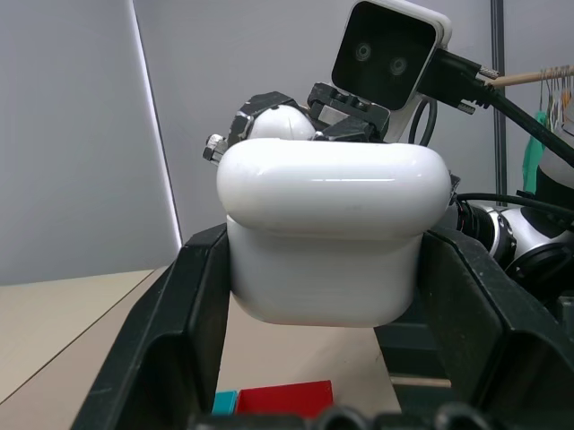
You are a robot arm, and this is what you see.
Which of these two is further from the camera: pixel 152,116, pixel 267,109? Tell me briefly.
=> Farther: pixel 152,116
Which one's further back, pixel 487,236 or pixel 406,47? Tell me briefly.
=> pixel 487,236
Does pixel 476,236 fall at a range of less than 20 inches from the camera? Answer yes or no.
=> yes
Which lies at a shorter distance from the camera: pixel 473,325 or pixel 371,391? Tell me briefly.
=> pixel 473,325
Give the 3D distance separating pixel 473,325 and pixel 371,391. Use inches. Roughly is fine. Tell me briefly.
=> Best guess: 10 inches.
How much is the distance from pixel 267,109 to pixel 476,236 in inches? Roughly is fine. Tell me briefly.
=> Just about 8 inches.
